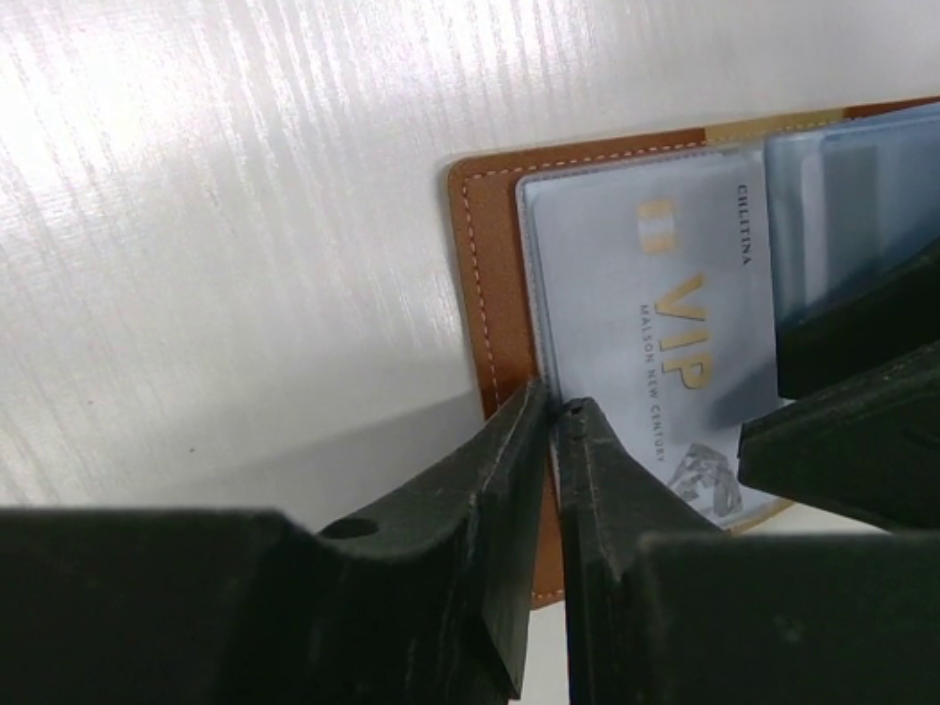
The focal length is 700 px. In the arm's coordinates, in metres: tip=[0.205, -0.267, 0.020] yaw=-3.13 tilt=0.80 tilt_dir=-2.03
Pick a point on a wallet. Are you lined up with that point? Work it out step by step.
Wallet: at (482, 182)
Going straight down, the gripper lands at: (545, 414)
Gap right in the image: about -0.011 m
Gap up in the image: about 0.049 m
Image right, in the arm's axes = (cos(yaw), sin(yaw)) = (cos(-3.13), sin(-3.13)) = (-1.000, -0.012)
Image up, in the arm's axes = (-sin(yaw), cos(yaw)) = (0.012, -1.000)
Move = gap right * image right + gap up * image up = -0.011 * (-1.000, -0.012) + 0.049 * (0.012, -1.000) = (0.012, -0.049) m
New position = tip + move = (0.205, -0.267) + (0.012, -0.049) = (0.217, -0.316) m
Length of the move = sqrt(0.012^2 + (-0.049)^2) = 0.050 m
Lined up (within 0.02 m)? 0.050 >= 0.02, so no
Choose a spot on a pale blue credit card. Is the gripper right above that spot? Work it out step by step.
Pale blue credit card: at (648, 254)
Going straight down, the gripper lands at: (545, 414)
Gap right in the image: about 0.023 m
Gap up in the image: about 0.034 m
Image right, in the arm's axes = (cos(yaw), sin(yaw)) = (cos(-3.13), sin(-3.13)) = (-1.000, -0.012)
Image up, in the arm's axes = (-sin(yaw), cos(yaw)) = (0.012, -1.000)
Move = gap right * image right + gap up * image up = 0.023 * (-1.000, -0.012) + 0.034 * (0.012, -1.000) = (-0.023, -0.034) m
New position = tip + move = (0.205, -0.267) + (-0.023, -0.034) = (0.182, -0.301) m
Length of the move = sqrt((-0.023)^2 + (-0.034)^2) = 0.041 m
Lined up (within 0.02 m)? 0.041 >= 0.02, so no
